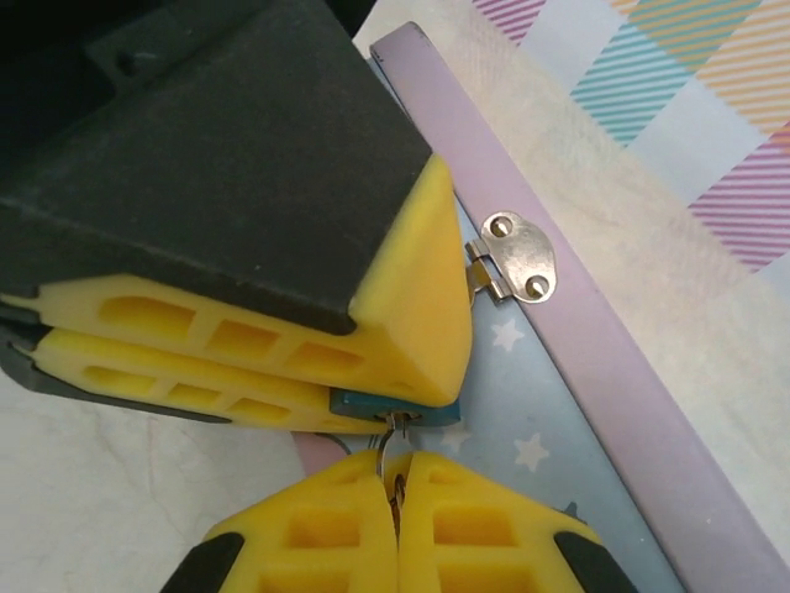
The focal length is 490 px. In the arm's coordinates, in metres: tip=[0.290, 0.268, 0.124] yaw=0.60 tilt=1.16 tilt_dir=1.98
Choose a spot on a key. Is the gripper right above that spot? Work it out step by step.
Key: pixel (393, 435)
Where the gripper would land: (276, 573)
Offset right in the picture ≈ -0.002 m
Offset up in the picture ≈ 0.008 m
Picture right, in the arm's axes = (cos(yaw), sin(yaw)) = (cos(0.60), sin(0.60)) = (0.825, 0.565)
Picture up, in the arm's axes = (-sin(yaw), cos(yaw)) = (-0.565, 0.825)
Move = offset right × picture right + offset up × picture up = -0.002 × (0.825, 0.565) + 0.008 × (-0.565, 0.825) = (-0.006, 0.005) m
Target = tip + move = (0.290, 0.268) + (-0.006, 0.005) = (0.284, 0.273) m
Length of the move = √((-0.006)² + 0.005²) = 0.008 m
Lined up (within 0.02 m)? 0.008 < 0.02, so yes
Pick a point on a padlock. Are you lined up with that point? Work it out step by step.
Padlock: pixel (372, 400)
Where the gripper would land: (276, 573)
Offset right in the picture ≈ -0.010 m (as if seen from straight overhead; perspective puts the point's pixel right of the landing spot)
Offset up in the picture ≈ 0.010 m
Picture right, in the arm's axes = (cos(yaw), sin(yaw)) = (cos(0.60), sin(0.60)) = (0.825, 0.565)
Picture up, in the arm's axes = (-sin(yaw), cos(yaw)) = (-0.565, 0.825)
Move = offset right × picture right + offset up × picture up = -0.010 × (0.825, 0.565) + 0.010 × (-0.565, 0.825) = (-0.014, 0.003) m
Target = tip + move = (0.290, 0.268) + (-0.014, 0.003) = (0.276, 0.271) m
Length of the move = √((-0.014)² + 0.003²) = 0.014 m
Lined up (within 0.02 m)? 0.014 < 0.02, so yes
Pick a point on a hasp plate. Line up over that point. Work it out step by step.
Hasp plate: pixel (519, 258)
Where the gripper would land: (276, 573)
Offset right in the picture ≈ 0.019 m
Offset up in the picture ≈ 0.043 m
Picture right, in the arm's axes = (cos(yaw), sin(yaw)) = (cos(0.60), sin(0.60)) = (0.825, 0.565)
Picture up, in the arm's axes = (-sin(yaw), cos(yaw)) = (-0.565, 0.825)
Move = offset right × picture right + offset up × picture up = 0.019 × (0.825, 0.565) + 0.043 × (-0.565, 0.825) = (-0.009, 0.046) m
Target = tip + move = (0.290, 0.268) + (-0.009, 0.046) = (0.281, 0.314) m
Length of the move = √((-0.009)² + 0.046²) = 0.047 m
Lined up already (within 0.02 m)? 0.047 ≥ 0.02, so no
